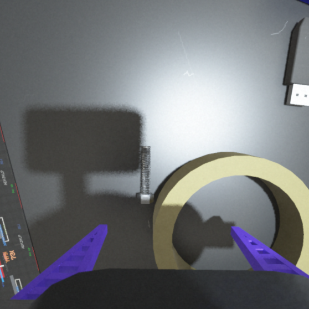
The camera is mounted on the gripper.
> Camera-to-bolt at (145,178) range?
About 14.2 centimeters
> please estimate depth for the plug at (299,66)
About 13.6 centimeters
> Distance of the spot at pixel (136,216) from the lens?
About 15.2 centimeters
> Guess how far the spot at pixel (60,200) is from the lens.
About 15.0 centimeters
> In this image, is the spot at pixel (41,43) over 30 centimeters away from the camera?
No
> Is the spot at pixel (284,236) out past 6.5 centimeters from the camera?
Yes
